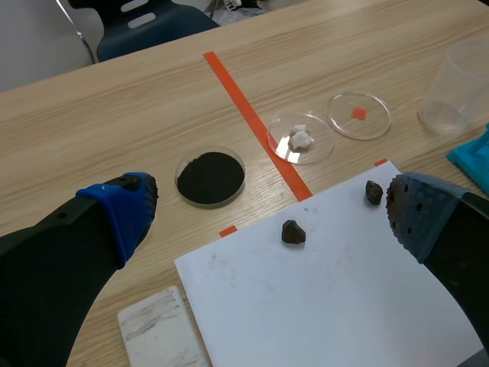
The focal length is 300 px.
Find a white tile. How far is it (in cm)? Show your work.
Location: (161, 325)
Edges: (127, 354), (193, 325)
Size in the image = √((193 - 127)² + (354 - 325)²) = 72 px
Real size ≈ 6.3 cm
Distance = focal length · real size / size in the image = 300 · 6.3 / 72 = 26.2 cm
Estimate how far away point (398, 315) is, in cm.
29.1
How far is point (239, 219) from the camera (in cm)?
34.9
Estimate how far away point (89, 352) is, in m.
0.279
